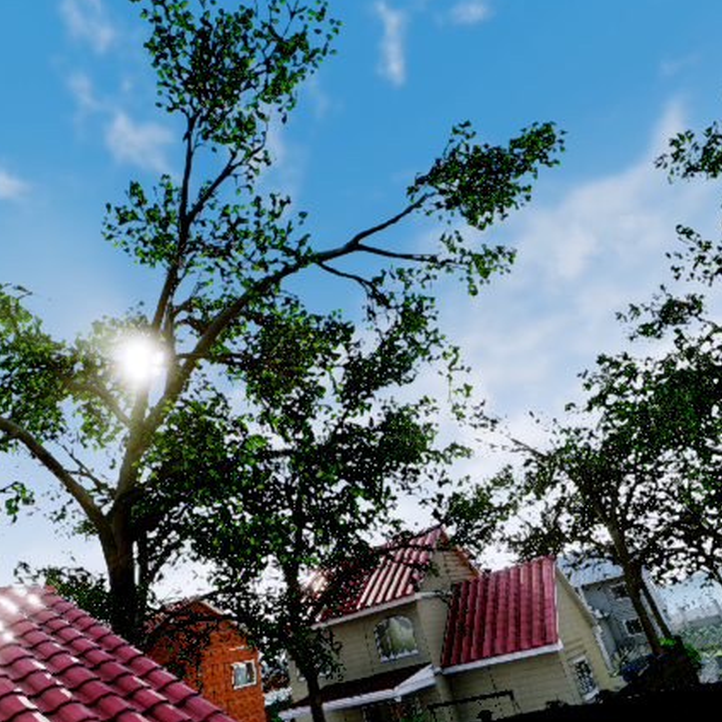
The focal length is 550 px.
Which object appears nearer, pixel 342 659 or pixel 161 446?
pixel 161 446

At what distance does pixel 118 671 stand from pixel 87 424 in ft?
62.2

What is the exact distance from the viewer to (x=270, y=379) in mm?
21016

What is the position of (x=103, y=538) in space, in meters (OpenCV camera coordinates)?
(-8.26, 5.69, 17.22)

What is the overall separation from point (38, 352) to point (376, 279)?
44.7 feet

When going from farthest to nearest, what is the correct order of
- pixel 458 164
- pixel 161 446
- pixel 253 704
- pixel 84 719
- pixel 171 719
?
pixel 253 704, pixel 458 164, pixel 161 446, pixel 171 719, pixel 84 719

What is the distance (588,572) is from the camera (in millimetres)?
54631

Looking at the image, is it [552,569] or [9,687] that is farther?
[552,569]

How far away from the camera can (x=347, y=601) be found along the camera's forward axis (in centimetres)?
2651

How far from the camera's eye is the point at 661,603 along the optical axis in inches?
2237

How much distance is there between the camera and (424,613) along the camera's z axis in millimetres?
24435

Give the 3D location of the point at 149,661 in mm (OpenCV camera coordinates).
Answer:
(-3498, 4954, 8881)

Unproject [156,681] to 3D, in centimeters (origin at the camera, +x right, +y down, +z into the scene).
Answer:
(-319, 499, 837)

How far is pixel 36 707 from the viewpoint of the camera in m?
6.80

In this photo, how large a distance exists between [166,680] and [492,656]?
58.9 feet

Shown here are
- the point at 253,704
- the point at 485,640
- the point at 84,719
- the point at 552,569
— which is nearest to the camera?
the point at 84,719

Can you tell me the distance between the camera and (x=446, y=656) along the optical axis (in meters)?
23.7

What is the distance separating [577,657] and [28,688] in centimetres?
2232

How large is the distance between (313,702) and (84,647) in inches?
450

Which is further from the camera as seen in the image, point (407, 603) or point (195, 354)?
point (407, 603)

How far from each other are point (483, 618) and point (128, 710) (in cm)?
2055

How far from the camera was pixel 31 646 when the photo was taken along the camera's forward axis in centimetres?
857

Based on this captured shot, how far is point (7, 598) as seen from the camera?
10.4 m
